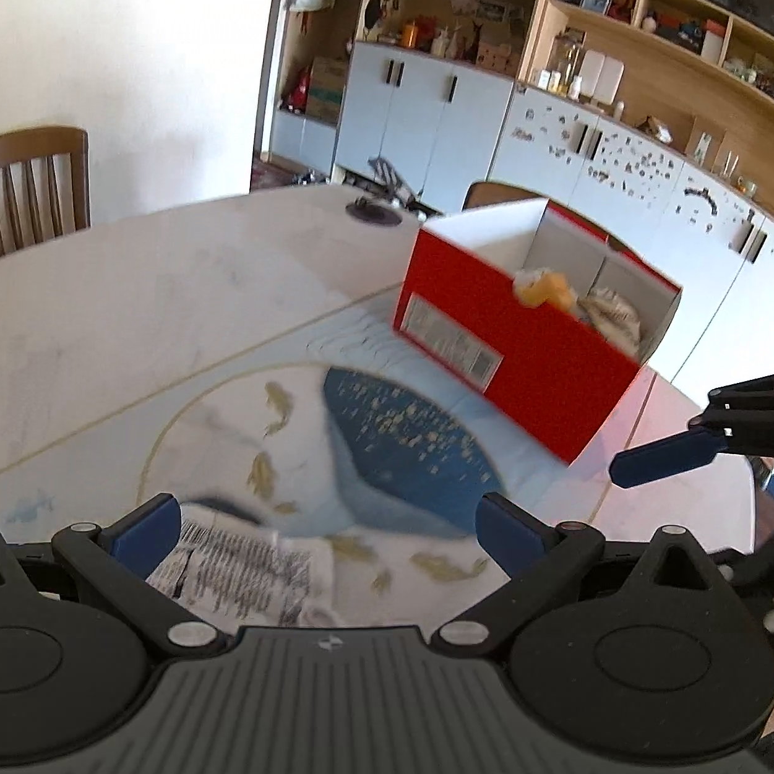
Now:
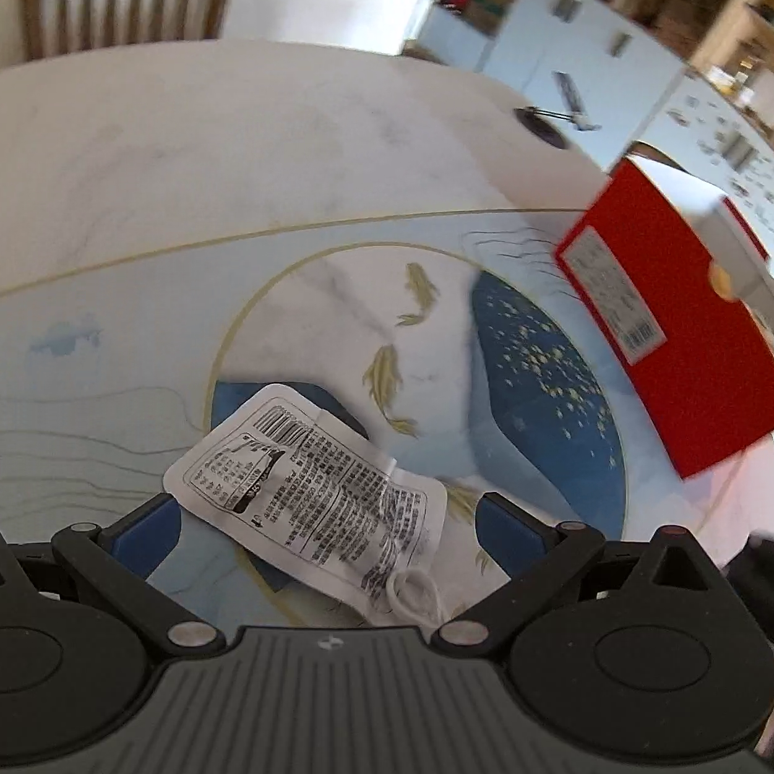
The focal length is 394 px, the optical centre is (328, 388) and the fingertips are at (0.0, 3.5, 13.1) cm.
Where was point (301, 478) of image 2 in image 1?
[210, 562]
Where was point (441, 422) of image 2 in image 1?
[316, 496]
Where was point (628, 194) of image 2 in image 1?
[430, 255]
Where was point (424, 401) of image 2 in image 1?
[299, 484]
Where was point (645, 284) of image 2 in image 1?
[471, 322]
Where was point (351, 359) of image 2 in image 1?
[235, 471]
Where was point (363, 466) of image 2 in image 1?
[254, 543]
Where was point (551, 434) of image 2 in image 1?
[417, 475]
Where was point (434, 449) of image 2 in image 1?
[315, 517]
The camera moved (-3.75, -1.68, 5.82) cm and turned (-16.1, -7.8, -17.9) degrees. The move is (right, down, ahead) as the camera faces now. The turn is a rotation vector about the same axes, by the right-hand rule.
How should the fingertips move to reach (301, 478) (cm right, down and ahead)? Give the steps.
In image 1: (210, 562)
Lens distortion: too large to triangulate
Depth ≈ 14.4 cm
Right of the camera = (x - centre x) * depth / focal length = (301 - 328) * 14.4 / 394 = -1.0 cm
Down from the camera = (y - centre y) * depth / focal length = (478 - 388) * 14.4 / 394 = 3.3 cm
From the fingertips = (right, down, depth) - fingertips = (-1.0, 3.3, 14.4) - (0.0, 3.5, 13.1) = (-1.0, -0.2, 1.3) cm
Between the fingers? maybe
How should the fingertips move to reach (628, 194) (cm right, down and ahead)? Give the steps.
In image 1: (430, 255)
Lens distortion: too large to triangulate
Depth ≈ 16.8 cm
Right of the camera ≈ 18.5 cm
Down from the camera ≈ -12.0 cm
From the fingertips = (right, down, depth) - fingertips = (18.5, -12.0, 16.8) - (0.0, 3.5, 13.1) = (18.5, -15.5, 3.7) cm
Between the fingers? no
